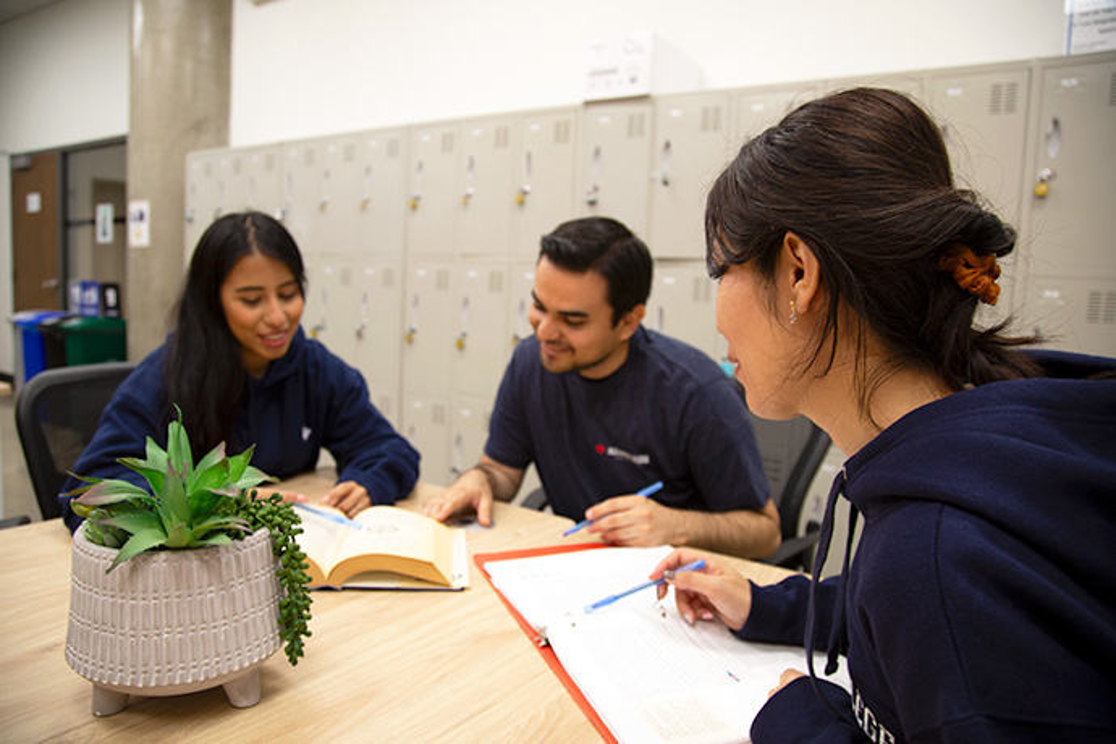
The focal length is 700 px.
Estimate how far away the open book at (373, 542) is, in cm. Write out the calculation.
Endpoints: (301, 547), (466, 547)
Physical span ≈ 25.3 cm
Span in the image = 466 - 301 = 165 px
Depth = focal length × physical span / span in the image = 700 × 25.3 / 165 = 107.3 cm
